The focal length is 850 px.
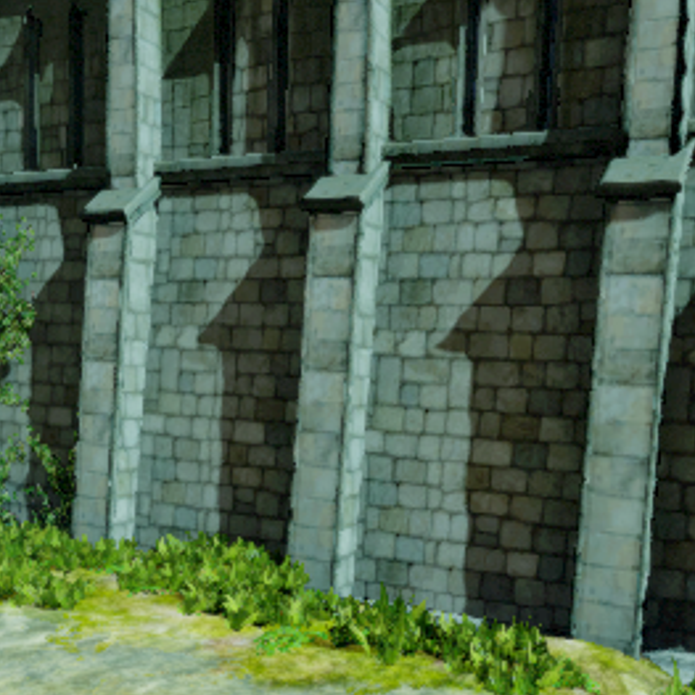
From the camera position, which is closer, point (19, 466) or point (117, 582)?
point (117, 582)

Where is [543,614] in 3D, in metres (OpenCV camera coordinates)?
(2.25, 3.07, 9.17)

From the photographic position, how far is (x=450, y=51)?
10.8 metres

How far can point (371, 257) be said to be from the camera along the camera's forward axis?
1080 cm

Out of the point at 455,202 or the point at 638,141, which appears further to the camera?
the point at 455,202

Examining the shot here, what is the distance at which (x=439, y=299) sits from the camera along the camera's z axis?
10.5 metres

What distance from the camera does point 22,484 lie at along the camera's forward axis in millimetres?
13741

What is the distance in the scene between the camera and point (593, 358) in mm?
8817

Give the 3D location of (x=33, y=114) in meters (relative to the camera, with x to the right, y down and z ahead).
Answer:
(-4.79, -3.47, 14.67)

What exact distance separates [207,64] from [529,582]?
27.3 feet

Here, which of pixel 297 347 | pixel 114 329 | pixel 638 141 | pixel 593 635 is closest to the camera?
pixel 593 635

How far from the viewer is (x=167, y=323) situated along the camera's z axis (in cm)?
1266

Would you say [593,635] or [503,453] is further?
[503,453]

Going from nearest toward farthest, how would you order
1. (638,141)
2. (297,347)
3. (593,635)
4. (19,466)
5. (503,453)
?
(593,635) → (638,141) → (503,453) → (297,347) → (19,466)

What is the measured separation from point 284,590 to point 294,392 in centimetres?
301

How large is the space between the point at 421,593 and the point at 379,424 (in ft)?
7.14

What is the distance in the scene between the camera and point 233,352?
39.3 ft

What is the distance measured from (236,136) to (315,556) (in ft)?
19.4

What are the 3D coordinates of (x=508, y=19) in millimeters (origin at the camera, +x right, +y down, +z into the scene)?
(1953, -3748, 10442)

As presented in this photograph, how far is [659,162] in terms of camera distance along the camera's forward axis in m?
8.86

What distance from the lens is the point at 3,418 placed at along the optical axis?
46.3 feet

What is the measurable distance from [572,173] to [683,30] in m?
1.79

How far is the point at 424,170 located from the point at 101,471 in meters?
6.06
